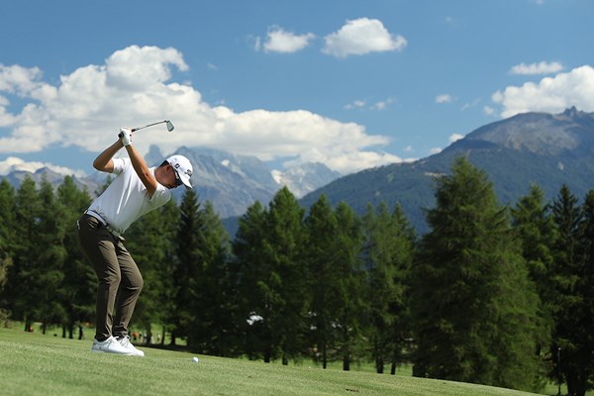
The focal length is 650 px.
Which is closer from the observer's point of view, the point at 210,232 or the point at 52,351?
the point at 52,351

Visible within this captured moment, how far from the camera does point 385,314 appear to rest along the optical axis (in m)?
52.6

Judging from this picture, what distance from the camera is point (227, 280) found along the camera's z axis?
54844 millimetres

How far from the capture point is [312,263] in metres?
53.7

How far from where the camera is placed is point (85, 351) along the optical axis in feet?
34.2

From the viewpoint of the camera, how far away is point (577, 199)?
49.7 m

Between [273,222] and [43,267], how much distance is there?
24.6 m

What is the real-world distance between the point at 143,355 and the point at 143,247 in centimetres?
5100

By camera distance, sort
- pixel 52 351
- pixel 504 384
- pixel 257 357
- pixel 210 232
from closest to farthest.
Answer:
1. pixel 52 351
2. pixel 504 384
3. pixel 257 357
4. pixel 210 232

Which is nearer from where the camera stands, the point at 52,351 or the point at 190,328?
the point at 52,351

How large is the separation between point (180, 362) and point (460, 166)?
108 ft

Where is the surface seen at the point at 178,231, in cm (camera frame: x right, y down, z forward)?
(-1199, 336, 6575)

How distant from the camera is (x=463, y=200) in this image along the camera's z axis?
40.2 meters

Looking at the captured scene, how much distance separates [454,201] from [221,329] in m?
24.0

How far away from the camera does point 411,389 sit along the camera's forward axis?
13.0 m

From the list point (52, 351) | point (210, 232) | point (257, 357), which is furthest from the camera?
point (210, 232)

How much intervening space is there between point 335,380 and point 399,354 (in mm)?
42576

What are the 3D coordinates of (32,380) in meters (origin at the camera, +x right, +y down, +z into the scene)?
(-2.94, 2.02, 7.19)

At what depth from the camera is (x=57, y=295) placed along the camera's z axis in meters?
61.0

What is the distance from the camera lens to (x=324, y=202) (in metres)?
57.2

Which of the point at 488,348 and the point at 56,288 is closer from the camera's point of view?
the point at 488,348

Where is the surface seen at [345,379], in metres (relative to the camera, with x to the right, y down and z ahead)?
(0.96, 3.63, 12.98)

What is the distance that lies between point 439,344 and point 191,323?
81.6ft
